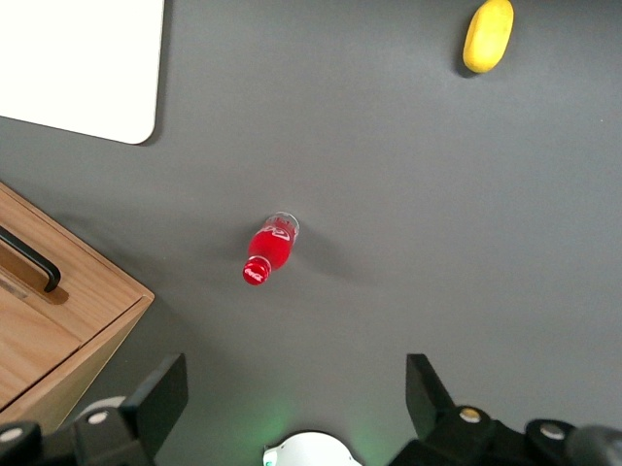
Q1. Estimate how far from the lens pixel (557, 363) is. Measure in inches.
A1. Approximately 24.7 in.

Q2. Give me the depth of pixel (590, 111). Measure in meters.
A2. Roughly 0.513 m.

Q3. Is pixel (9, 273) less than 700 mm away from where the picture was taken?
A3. yes

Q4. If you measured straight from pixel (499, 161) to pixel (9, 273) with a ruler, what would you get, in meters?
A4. I'd say 0.679 m.

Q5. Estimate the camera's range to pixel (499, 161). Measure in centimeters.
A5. Roughly 53.8 cm from the viewpoint.

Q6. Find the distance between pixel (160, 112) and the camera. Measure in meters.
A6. Approximately 0.547 m.

